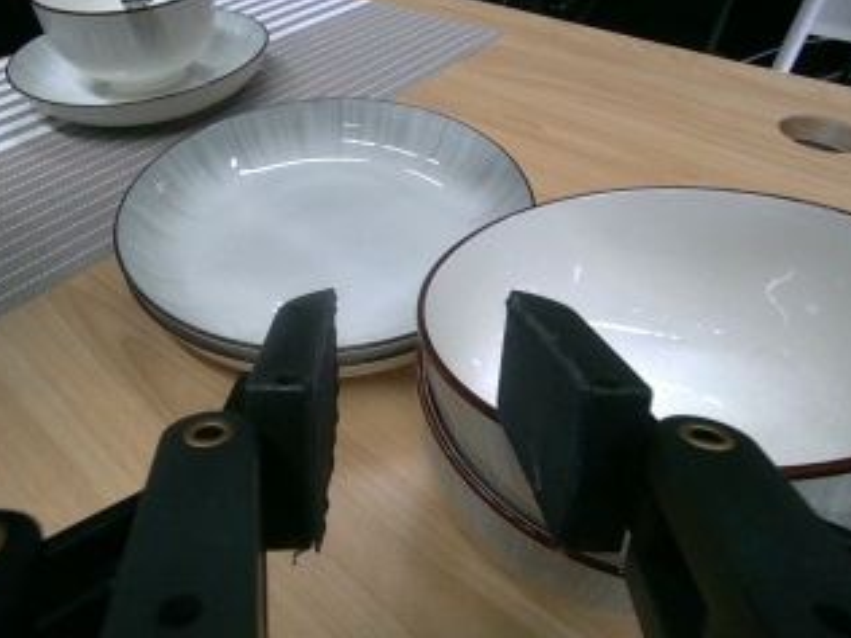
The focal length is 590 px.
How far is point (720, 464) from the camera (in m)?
0.063
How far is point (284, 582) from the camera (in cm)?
17.9
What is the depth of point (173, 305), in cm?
23.1
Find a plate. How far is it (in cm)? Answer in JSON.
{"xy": [179, 100], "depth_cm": 35.8}
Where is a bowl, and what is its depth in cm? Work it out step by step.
Position in the image: (130, 39)
Endpoints: (49, 41), (206, 41)
Size in pixels = 206 − 49 = 157 px
True size ≈ 9.6 cm
Distance = focal length × true size / size in pixels = 590 × 9.6 / 157 = 36.1 cm
